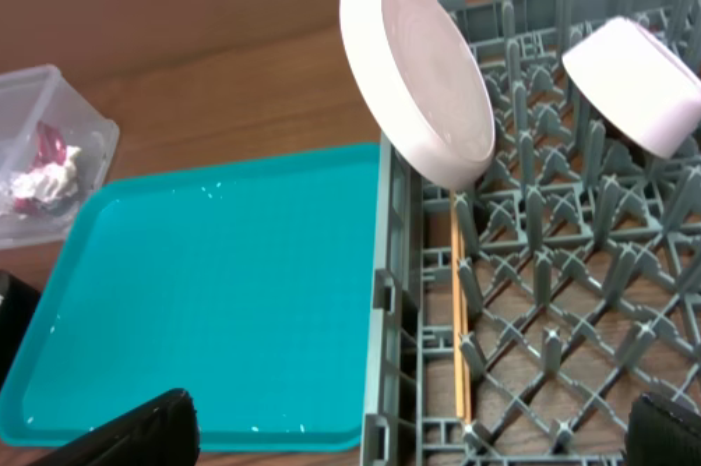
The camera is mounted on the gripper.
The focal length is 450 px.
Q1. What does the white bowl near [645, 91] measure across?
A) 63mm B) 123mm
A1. A

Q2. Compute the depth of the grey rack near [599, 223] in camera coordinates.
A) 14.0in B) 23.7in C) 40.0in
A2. A

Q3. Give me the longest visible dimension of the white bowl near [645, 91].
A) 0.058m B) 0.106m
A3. B

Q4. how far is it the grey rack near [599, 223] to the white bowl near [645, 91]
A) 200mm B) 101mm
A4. B

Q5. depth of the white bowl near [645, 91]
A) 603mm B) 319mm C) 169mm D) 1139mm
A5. B

